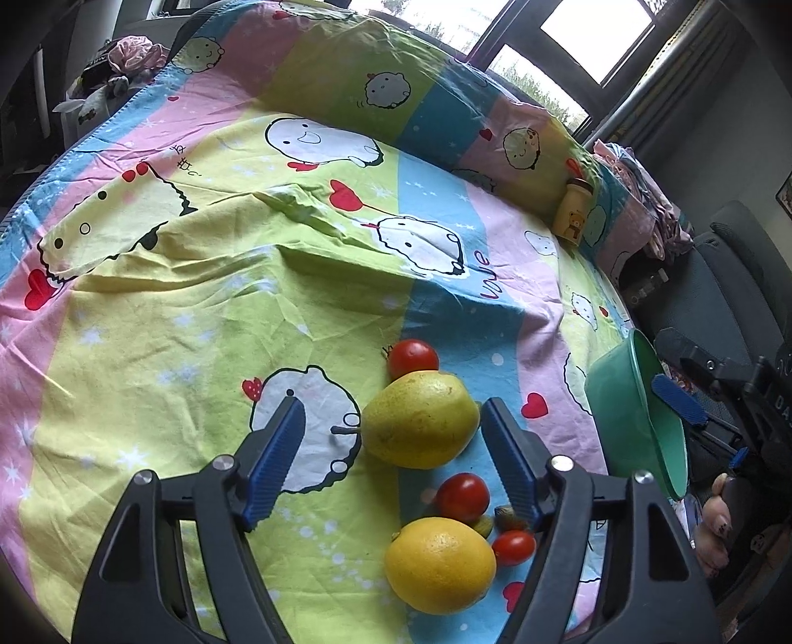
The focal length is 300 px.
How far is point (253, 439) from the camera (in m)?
0.083
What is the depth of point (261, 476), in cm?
7.1
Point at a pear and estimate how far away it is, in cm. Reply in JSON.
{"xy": [419, 423], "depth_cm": 13.6}
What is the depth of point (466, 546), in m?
0.107
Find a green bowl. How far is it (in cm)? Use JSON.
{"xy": [642, 434], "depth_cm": 17.0}
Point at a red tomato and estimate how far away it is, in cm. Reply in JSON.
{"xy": [463, 497], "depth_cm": 14.5}
